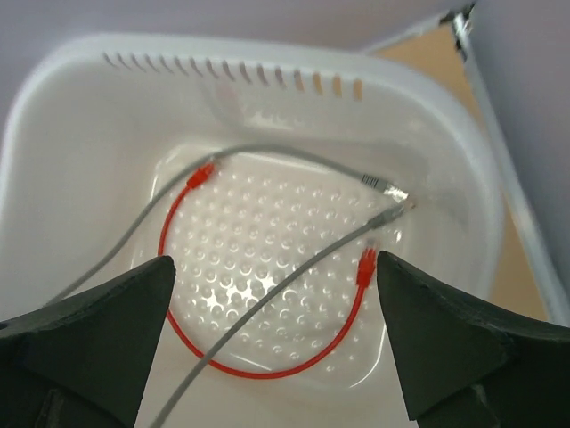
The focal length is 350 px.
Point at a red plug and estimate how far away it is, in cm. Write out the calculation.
Location: (367, 265)
Opposite edges: (364, 287), (370, 240)
Span in the image = √((370 − 364)² + (287 − 240)²) = 47 px
Real span ≈ 4.3 cm
Depth = focal length × real span / span in the image = 350 × 4.3 / 47 = 32.0 cm
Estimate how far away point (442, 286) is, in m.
0.10
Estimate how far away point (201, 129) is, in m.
0.35
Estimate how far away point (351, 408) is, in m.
0.32
